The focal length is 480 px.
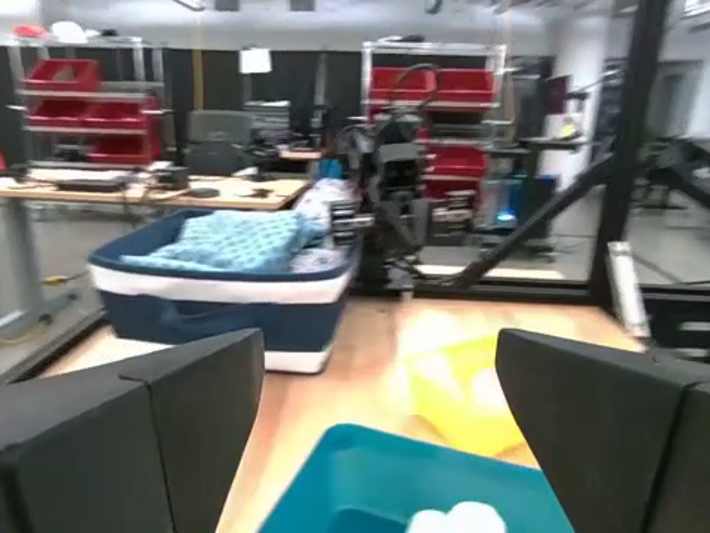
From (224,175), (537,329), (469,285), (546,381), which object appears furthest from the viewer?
(224,175)

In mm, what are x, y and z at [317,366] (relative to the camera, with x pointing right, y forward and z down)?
(-42, 524, 110)

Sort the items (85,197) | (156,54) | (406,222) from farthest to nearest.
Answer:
(156,54) → (85,197) → (406,222)

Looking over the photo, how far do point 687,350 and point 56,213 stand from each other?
4740mm

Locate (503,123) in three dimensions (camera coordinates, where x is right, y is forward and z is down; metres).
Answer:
(1.198, 3.902, -1.152)

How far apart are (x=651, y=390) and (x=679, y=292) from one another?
2.848ft

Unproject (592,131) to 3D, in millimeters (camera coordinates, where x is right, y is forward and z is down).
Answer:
(1836, 3749, -1047)

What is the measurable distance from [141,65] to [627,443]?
16.131 feet

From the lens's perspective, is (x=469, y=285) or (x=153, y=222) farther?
(x=469, y=285)

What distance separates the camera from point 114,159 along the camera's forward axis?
4185 mm

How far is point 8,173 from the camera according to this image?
2.19m

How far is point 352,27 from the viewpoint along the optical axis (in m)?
4.21

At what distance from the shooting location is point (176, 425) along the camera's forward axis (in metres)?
0.07

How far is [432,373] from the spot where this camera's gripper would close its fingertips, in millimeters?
347

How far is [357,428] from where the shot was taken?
1.108 feet

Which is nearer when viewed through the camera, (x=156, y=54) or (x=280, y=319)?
(x=280, y=319)

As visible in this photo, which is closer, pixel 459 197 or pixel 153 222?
pixel 459 197

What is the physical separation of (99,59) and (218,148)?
237.6cm

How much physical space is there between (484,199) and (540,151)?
1.842ft

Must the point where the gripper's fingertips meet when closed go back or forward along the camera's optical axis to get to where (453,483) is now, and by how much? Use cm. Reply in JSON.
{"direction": "forward", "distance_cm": 21.4}

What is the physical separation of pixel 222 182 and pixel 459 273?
1779 millimetres

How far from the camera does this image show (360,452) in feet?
1.11

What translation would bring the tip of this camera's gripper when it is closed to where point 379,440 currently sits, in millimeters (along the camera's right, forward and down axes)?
(10, 225, 102)

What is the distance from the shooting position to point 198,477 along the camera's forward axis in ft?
0.24

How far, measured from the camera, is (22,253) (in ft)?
7.84

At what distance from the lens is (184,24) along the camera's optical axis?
4264mm

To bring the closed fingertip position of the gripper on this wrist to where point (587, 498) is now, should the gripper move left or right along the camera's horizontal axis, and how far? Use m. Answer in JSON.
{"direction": "right", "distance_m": 0.028}
